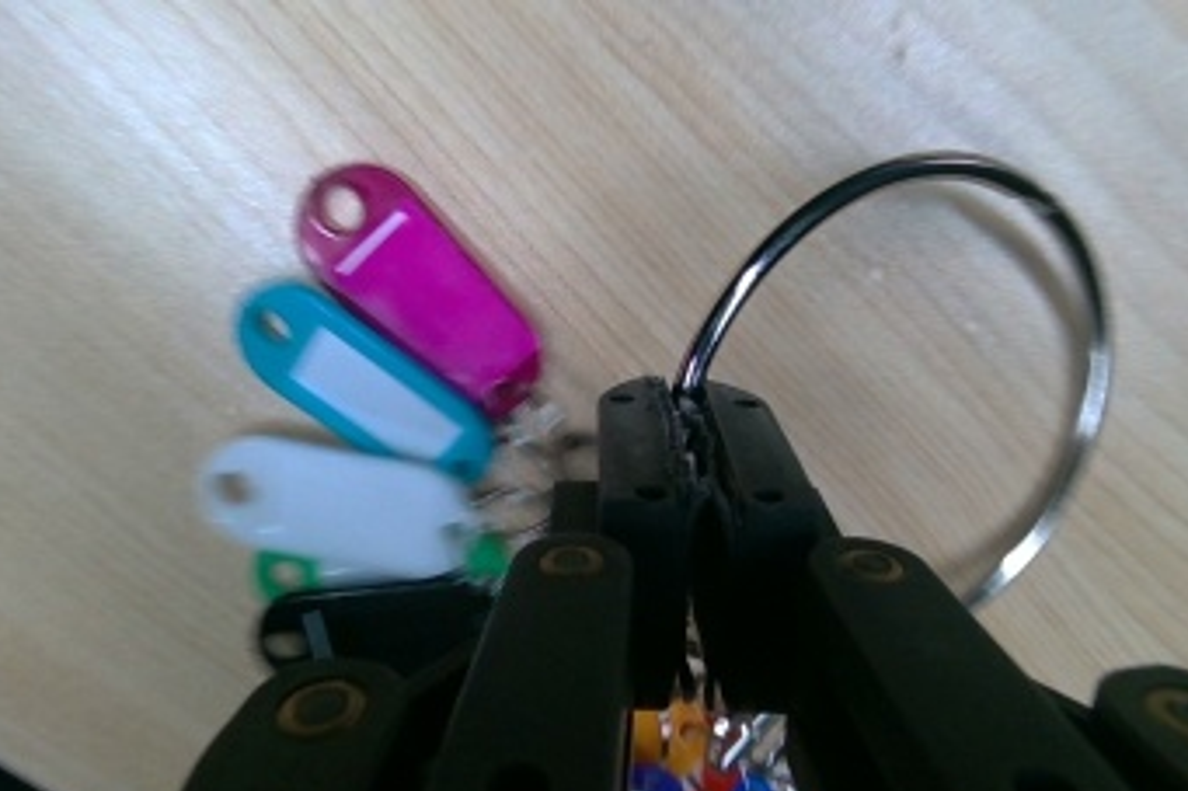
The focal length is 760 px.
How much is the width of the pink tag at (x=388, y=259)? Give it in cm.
It measures about 1.9 centimetres.

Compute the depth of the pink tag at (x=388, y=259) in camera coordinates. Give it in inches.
The depth is 4.7 inches.

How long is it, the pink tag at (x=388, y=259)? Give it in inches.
1.9 inches end to end.

